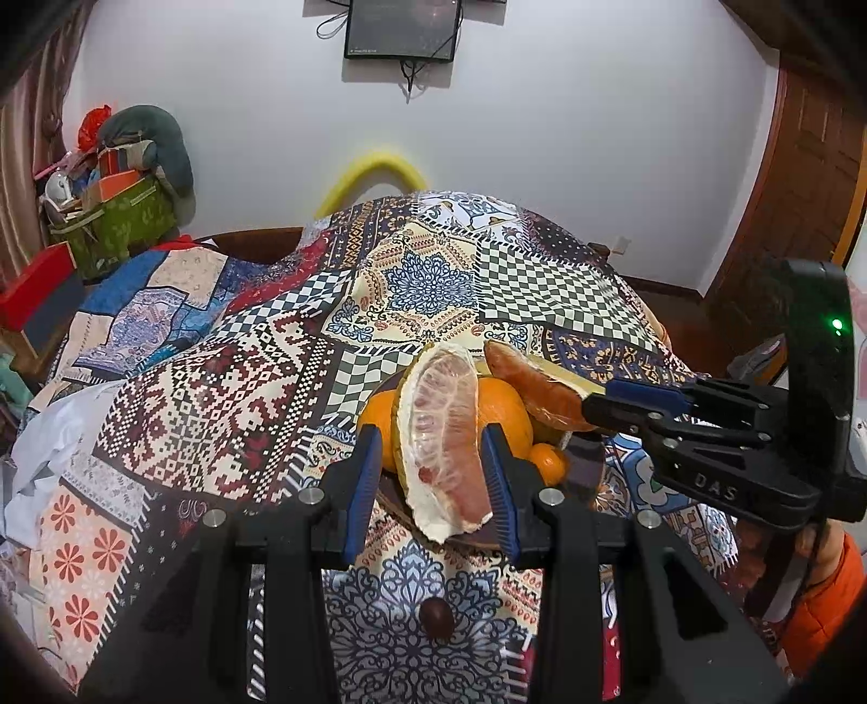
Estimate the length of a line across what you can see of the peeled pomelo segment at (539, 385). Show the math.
Actual span ≈ 3.7 cm
Opposite edges: (527, 410), (551, 362)
Span in pixels = √((551 − 527)² + (410 − 362)²) = 54 px
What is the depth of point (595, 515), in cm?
6.9
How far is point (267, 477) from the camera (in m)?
0.190
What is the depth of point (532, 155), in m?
1.212
